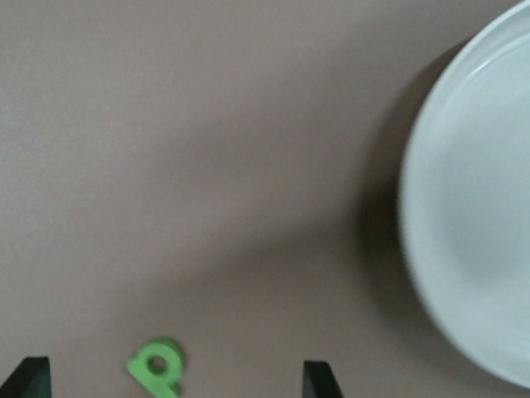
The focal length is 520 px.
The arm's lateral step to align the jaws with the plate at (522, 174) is 0.17 metres to the right.
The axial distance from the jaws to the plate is 0.10 metres.
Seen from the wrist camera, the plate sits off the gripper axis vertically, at 0.06 metres up.
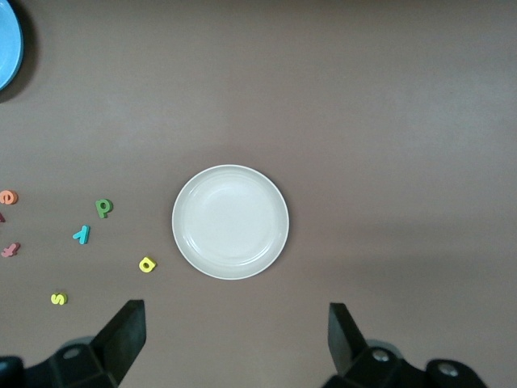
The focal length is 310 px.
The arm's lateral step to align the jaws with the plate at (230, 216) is 0.04 metres to the left.
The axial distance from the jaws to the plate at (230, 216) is 0.38 metres.
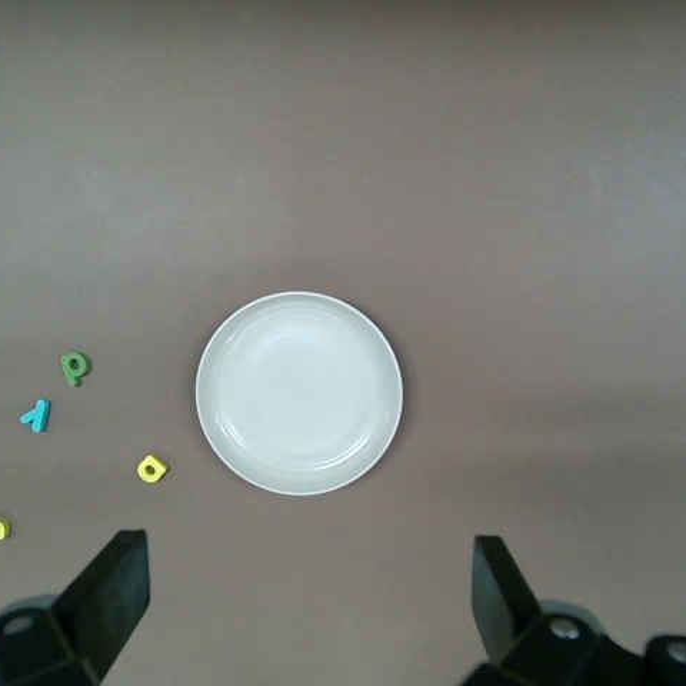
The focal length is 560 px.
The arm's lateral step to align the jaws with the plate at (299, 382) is 0.04 metres to the left.
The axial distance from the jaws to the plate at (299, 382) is 0.38 metres.
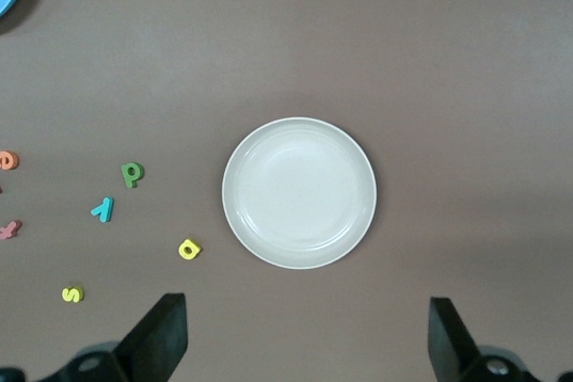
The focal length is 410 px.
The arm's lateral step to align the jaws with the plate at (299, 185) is 0.04 metres to the left.
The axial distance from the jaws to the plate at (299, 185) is 0.38 metres.
